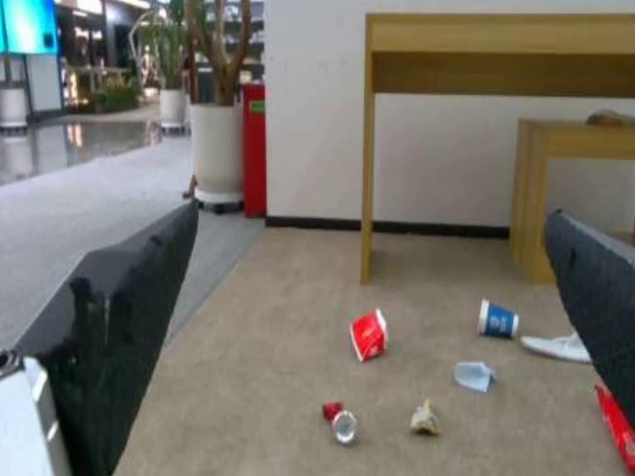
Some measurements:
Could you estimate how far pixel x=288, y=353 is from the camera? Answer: That's 1.29 m.
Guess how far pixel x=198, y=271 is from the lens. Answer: It's 1.85 m away.
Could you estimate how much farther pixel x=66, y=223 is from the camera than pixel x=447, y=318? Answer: Estimated 1.00 m.
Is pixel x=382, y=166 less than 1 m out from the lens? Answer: no
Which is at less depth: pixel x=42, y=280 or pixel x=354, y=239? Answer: Closer: pixel x=42, y=280
